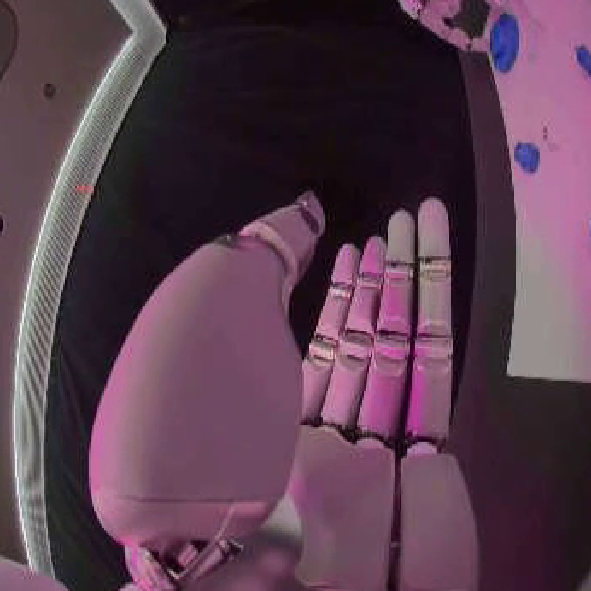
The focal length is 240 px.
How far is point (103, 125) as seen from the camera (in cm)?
79.1

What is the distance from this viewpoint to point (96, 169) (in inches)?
31.58

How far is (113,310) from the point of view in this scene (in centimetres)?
59.5

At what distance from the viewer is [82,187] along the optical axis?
2.471 feet

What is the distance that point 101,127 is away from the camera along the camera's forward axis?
0.78m

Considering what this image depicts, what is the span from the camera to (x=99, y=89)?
0.73 meters

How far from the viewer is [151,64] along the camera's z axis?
97.6 centimetres

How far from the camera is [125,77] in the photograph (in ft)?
2.77
